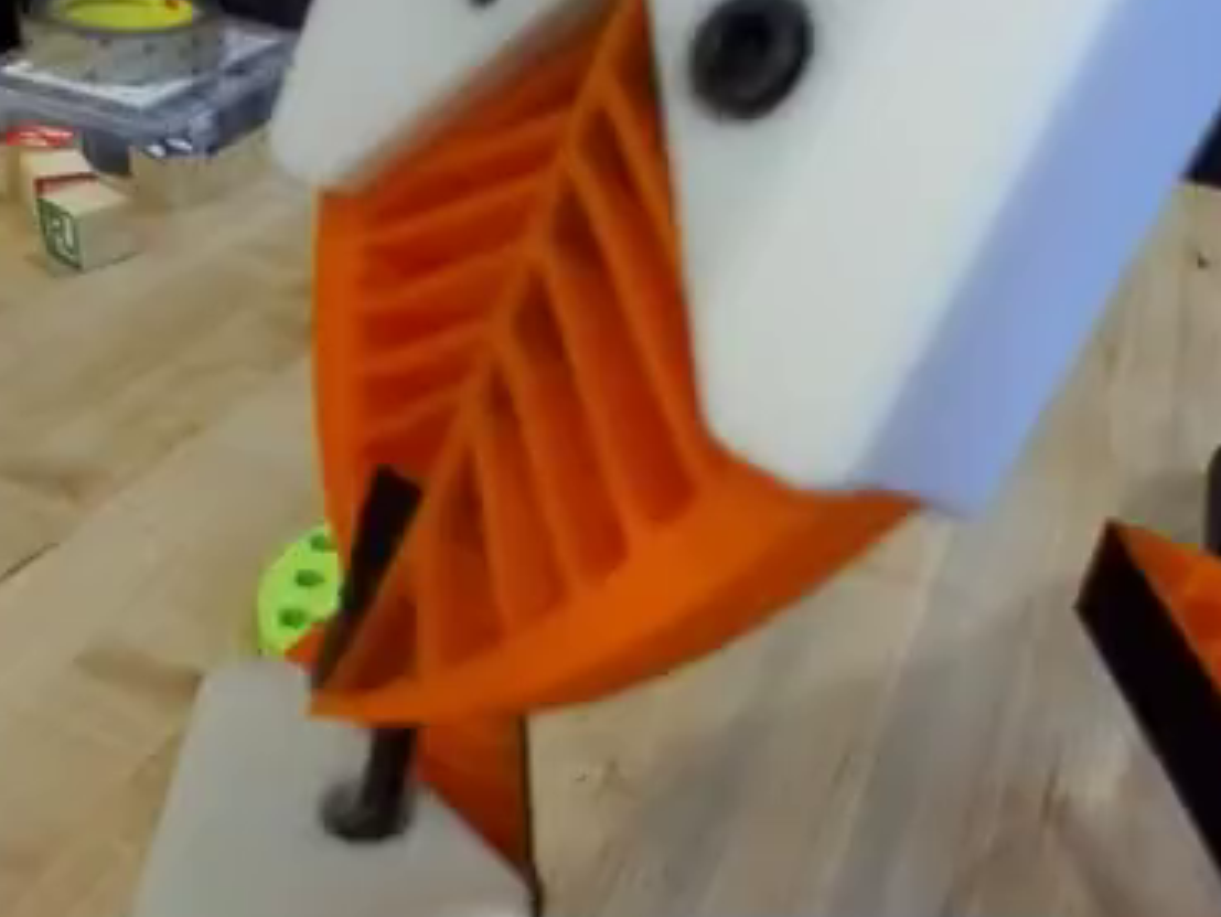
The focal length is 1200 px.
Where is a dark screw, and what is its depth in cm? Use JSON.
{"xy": [752, 44], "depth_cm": 10.5}
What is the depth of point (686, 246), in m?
0.109
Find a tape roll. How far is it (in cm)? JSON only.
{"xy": [114, 34], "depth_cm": 66.3}
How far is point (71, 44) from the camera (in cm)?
66.1
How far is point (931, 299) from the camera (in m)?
0.094
